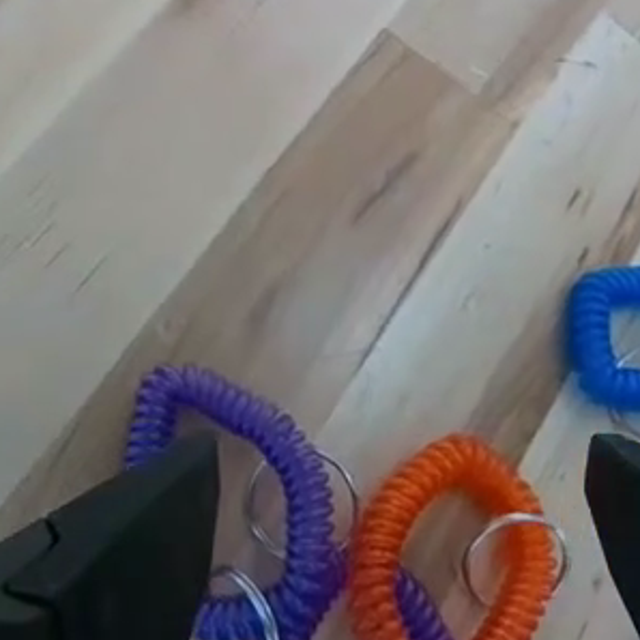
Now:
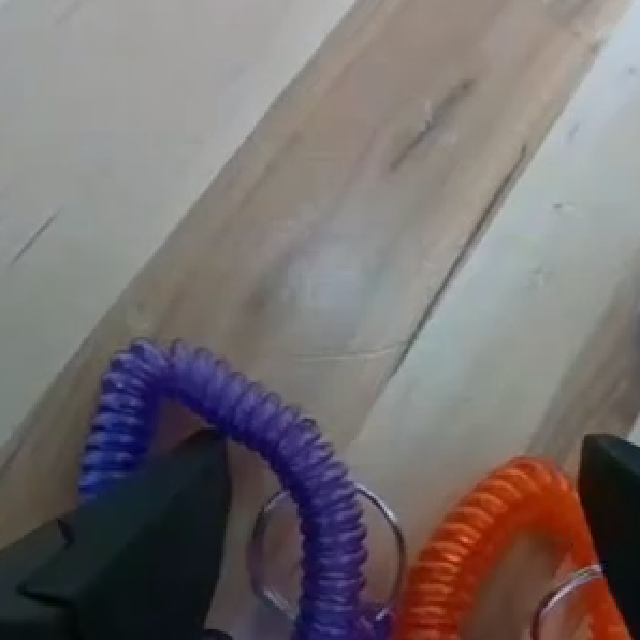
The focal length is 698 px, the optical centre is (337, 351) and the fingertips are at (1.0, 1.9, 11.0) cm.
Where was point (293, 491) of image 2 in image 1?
[276, 466]
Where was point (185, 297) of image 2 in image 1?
[200, 317]
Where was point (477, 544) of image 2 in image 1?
[417, 500]
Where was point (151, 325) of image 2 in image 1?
[174, 338]
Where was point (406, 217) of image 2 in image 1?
[367, 256]
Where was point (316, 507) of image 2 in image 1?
[294, 478]
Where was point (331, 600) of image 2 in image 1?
[308, 542]
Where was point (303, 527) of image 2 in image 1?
[285, 492]
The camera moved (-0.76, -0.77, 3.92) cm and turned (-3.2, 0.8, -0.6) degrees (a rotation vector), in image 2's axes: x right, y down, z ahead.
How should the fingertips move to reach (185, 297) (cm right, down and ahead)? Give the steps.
Match in image 1: (200, 317)
Lens distortion: small
With the camera's turn undone = (200, 317) rotated by (3.2, -0.8, 0.6) degrees = (190, 276)
Parallax in y = 276 − 297 = -21 px
Pixels from centre = 276 − 351 = -75 px
Depth = (focal length × move down − pixels from centre × move ahead) ÷ parallax = (698 × (-0.77) − (-75) × 3.92) ÷ (-21) = (-537.46 − (-294)) ÷ (-21) = -243.46 ÷ (-21) = 11.6 cm
Right of the camera = (x − centre x) × depth ÷ focal length = (185 − 337) × 11.6 ÷ 698 = -2.5 cm
Down from the camera = (y − centre y) × depth ÷ focal length = (297 − 351) × 11.6 ÷ 698 = -0.9 cm
From the fingertips = (right, down, depth) − fingertips = (-2.5, -0.9, 11.6) − (1.0, 1.9, 11.0) = (-3.5, -2.8, 0.6) cm
Between the fingers? no
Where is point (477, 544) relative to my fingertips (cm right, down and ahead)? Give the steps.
Match in image 1: (417, 500)
Lens distortion: small
With the camera's turn undone = (417, 500) rotated by (3.2, -0.8, 0.6) degrees = (405, 460)
Parallax in y = 460 − 544 = -84 px
Pixels from centre = 460 − 351 = 109 px
Depth = (focal length × move down − pixels from centre × move ahead) ÷ parallax = (698 × (-0.77) − 109 × 3.92) ÷ (-84) = (-537.46 − 427.28) ÷ (-84) = -964.74 ÷ (-84) = 11.5 cm
Right of the camera = (x − centre x) × depth ÷ focal length = (477 − 337) × 11.5 ÷ 698 = 2.3 cm
Down from the camera = (y − centre y) × depth ÷ focal length = (544 − 351) × 11.5 ÷ 698 = 3.2 cm
From the fingertips = (right, down, depth) − fingertips = (2.3, 3.2, 11.5) − (1.0, 1.9, 11.0) = (1.3, 1.3, 0.5) cm
Between the fingers? maybe
